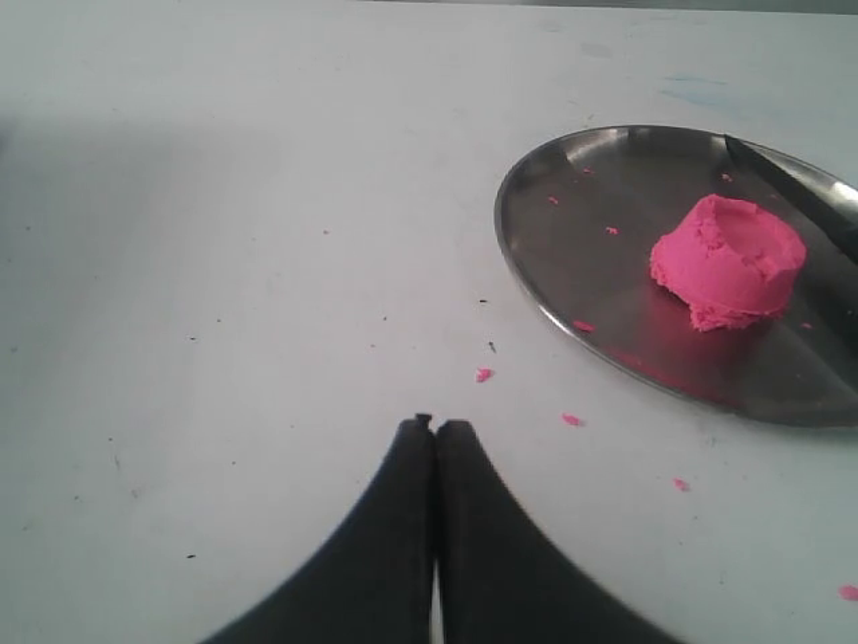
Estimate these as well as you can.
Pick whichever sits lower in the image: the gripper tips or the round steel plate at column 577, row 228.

the gripper tips

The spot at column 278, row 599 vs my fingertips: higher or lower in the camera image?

lower

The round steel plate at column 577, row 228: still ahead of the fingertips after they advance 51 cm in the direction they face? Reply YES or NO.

NO

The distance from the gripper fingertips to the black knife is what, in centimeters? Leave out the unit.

42.3

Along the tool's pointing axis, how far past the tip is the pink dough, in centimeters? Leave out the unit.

21.3

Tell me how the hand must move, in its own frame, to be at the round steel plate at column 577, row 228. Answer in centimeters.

right: 8.9 / down: 3.2 / forward: 28.7

